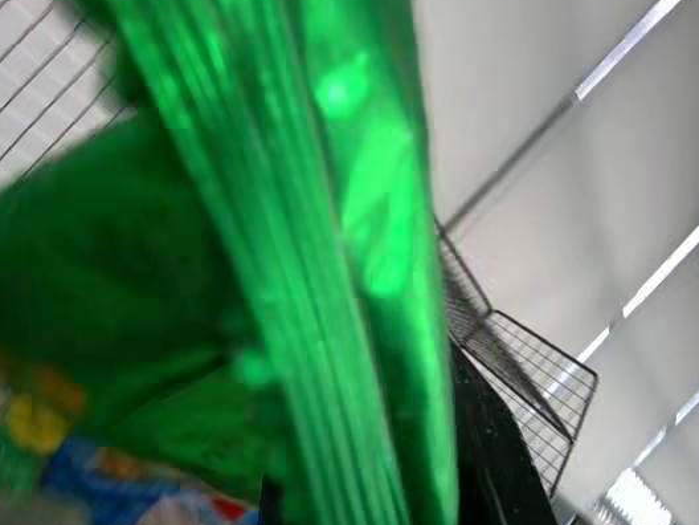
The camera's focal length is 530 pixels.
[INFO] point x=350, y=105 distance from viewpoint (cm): 5.4
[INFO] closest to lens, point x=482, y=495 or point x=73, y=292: point x=482, y=495
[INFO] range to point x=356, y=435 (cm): 5.6
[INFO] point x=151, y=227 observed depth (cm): 8.5
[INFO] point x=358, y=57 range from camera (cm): 5.4
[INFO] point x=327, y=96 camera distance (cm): 5.2
